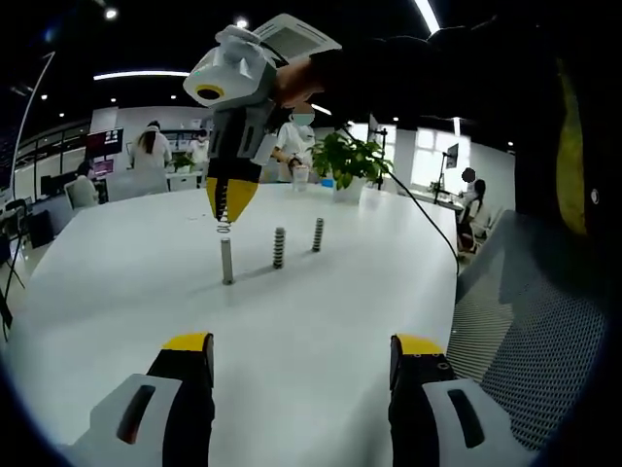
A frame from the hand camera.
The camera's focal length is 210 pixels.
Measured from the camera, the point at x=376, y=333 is 18.6 centimetres away.
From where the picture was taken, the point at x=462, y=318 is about 21.7 centimetres away.
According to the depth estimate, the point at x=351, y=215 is 69.0 centimetres from the camera.
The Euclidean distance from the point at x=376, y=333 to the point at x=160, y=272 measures 28.5 centimetres.
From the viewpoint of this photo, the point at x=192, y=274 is 24.7 centimetres away.
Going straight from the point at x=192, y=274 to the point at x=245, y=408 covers 19.6 centimetres.
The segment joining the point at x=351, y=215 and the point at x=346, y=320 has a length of 52.9 centimetres.
